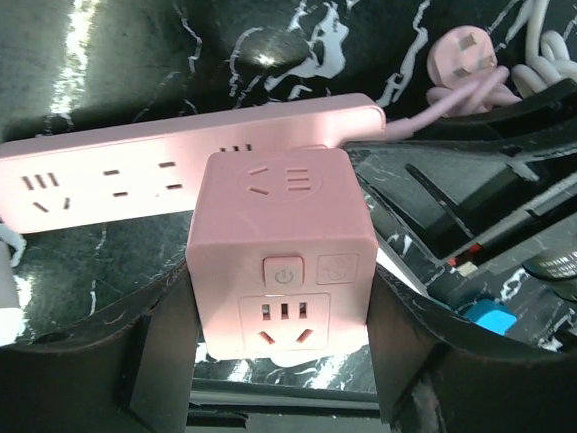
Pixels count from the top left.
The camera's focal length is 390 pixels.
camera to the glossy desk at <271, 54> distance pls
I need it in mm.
About 217 mm.
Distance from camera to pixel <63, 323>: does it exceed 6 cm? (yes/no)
yes
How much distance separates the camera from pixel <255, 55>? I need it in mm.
It's 216 mm away.
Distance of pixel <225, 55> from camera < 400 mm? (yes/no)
yes
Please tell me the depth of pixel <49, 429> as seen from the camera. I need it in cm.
6.8 cm from the camera.
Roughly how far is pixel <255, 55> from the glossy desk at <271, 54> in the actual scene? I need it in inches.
roughly 0.4 in
